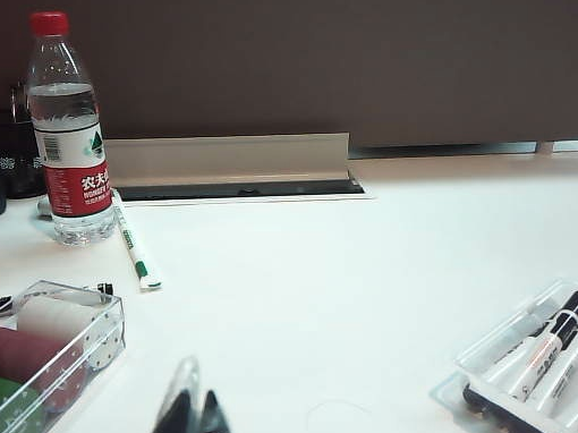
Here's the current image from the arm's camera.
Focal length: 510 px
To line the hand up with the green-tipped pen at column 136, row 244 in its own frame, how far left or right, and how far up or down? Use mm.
left by 105 millimetres and down by 208 millimetres
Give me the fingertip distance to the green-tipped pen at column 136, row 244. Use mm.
438 millimetres
